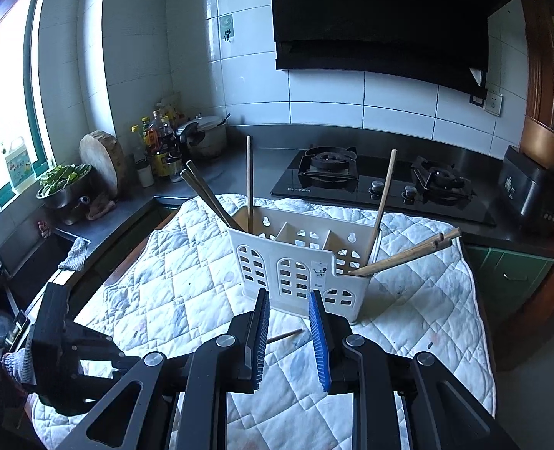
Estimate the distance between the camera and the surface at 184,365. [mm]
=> approximately 69 millimetres
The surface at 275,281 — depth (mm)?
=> approximately 321 millimetres
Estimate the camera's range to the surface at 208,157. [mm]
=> approximately 1035 millimetres
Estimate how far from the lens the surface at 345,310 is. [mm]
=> approximately 310 millimetres
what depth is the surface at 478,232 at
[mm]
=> approximately 506 millimetres
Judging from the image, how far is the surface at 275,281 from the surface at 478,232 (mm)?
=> approximately 623 millimetres
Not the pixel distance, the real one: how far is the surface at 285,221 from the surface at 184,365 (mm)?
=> approximately 277 millimetres
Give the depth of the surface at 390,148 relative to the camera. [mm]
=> approximately 926 millimetres
